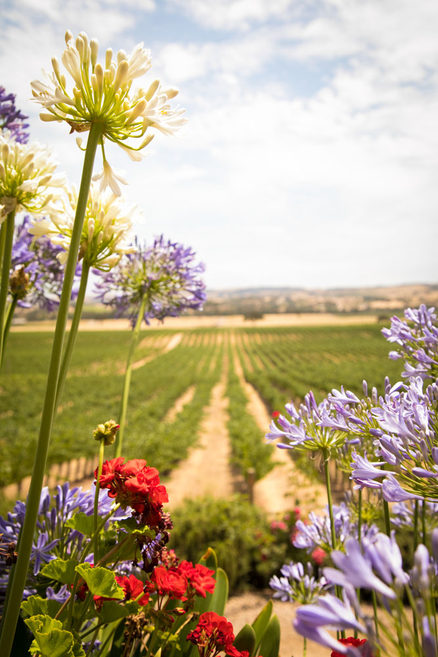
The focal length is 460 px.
Query: Does the white agapanthus flower at pixel <107, 96> fit in 110 millimeters of space side to side? Reply YES or NO.
Result: NO
Query: Which one is more in the foreground, the tall green flower stalk at pixel <128, 376> or the white agapanthus flower at pixel <107, 96>?
Result: the white agapanthus flower
Query: Estimate the distance that separates the white agapanthus flower at pixel <107, 96> and the tall green flower stalk at pixel <128, 376>. Report lengths in millimeters.
Result: 383 millimeters
